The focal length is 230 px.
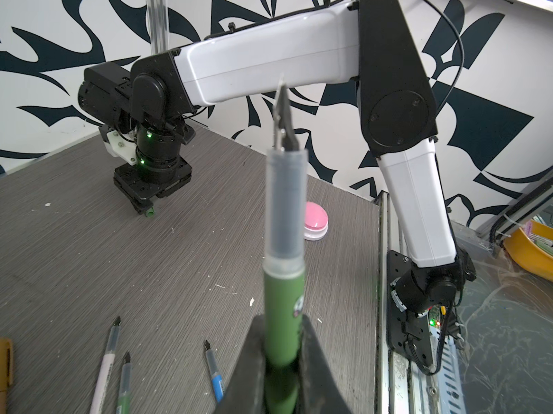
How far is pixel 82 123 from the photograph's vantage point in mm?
549

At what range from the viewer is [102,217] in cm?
41.4

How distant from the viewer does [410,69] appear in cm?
18.9

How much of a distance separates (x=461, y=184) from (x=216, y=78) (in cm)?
64.3

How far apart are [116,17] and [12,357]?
0.63 metres

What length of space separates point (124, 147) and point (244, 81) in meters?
0.26

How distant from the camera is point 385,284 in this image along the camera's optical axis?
455 millimetres

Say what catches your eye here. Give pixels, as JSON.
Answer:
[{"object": "green pen", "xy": [285, 229]}]

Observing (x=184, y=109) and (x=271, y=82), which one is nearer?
(x=271, y=82)

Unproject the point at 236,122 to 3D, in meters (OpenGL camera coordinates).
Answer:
(-0.123, 0.247, -0.708)

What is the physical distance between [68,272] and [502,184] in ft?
2.92

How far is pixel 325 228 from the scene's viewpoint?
0.50 meters

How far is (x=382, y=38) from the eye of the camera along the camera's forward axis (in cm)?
18.0

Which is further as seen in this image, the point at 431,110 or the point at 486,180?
the point at 486,180

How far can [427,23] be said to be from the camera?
0.43 metres

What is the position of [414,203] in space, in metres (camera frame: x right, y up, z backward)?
(0.168, 0.005, -0.280)

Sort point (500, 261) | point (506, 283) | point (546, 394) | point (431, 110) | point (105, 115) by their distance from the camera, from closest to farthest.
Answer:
point (431, 110) → point (105, 115) → point (546, 394) → point (506, 283) → point (500, 261)

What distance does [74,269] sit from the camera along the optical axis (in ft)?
1.15
